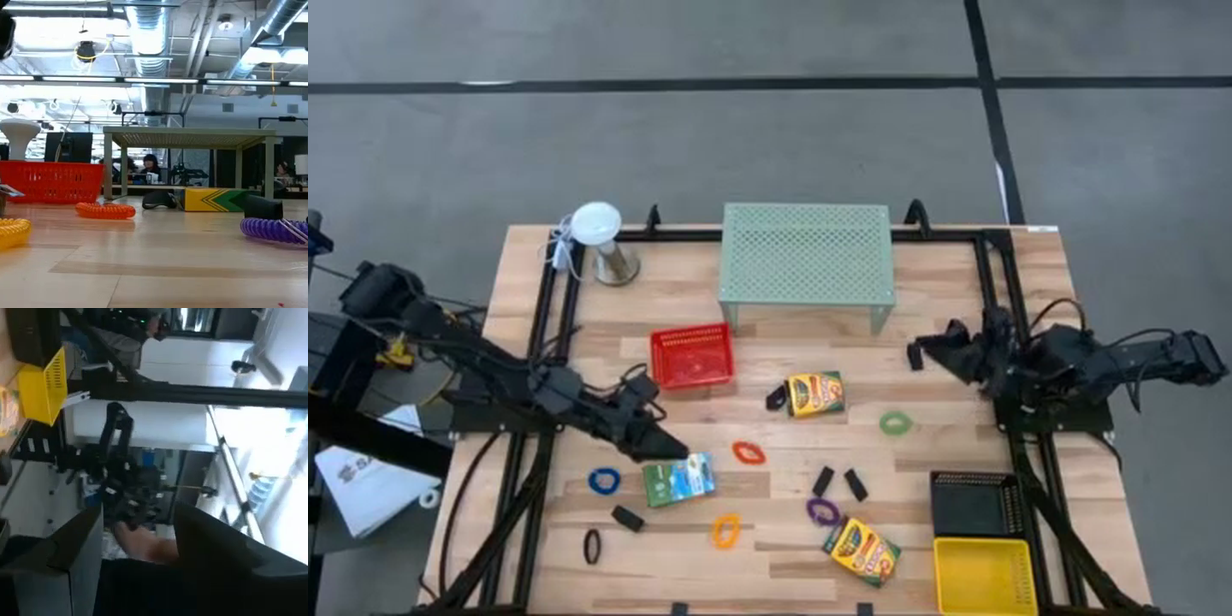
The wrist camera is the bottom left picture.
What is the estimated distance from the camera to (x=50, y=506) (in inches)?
146.61

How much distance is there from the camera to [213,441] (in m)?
4.271

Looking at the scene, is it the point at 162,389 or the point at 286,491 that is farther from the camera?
the point at 286,491

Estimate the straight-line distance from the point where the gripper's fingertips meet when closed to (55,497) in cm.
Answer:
412.0

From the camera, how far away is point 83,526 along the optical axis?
78mm

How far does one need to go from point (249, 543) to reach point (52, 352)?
0.560 meters

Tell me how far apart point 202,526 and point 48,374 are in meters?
0.617

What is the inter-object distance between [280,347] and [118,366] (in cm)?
353.8

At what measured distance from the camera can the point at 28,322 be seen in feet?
1.361

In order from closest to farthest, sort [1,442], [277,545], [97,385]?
1. [1,442]
2. [97,385]
3. [277,545]

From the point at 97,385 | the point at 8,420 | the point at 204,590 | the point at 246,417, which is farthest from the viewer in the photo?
the point at 246,417

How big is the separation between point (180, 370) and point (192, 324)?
0.599m

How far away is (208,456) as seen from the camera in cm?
445.4

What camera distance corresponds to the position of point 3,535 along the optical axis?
0.344 m

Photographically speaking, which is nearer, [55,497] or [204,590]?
[204,590]

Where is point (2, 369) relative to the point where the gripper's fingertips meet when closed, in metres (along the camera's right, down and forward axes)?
(-0.240, -0.171, 0.311)

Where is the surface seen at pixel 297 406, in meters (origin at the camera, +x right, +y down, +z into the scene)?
(0.320, -0.127, 0.674)

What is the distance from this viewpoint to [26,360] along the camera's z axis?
0.453m

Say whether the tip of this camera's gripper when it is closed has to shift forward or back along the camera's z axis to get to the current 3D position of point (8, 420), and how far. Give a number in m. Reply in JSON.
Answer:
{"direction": "forward", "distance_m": 0.283}

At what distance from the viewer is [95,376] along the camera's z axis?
0.670 m

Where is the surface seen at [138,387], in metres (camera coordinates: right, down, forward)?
(-0.041, -0.181, 0.672)

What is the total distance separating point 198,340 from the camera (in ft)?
12.548

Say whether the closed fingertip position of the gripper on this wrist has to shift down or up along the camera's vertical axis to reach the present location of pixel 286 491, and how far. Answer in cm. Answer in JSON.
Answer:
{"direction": "down", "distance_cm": 30.2}

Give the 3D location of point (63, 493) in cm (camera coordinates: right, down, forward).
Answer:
(-146.3, 50.4, 432.3)

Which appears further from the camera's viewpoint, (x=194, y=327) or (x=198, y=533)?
(x=194, y=327)

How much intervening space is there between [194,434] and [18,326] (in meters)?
3.916

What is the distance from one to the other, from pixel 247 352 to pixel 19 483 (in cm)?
332.2
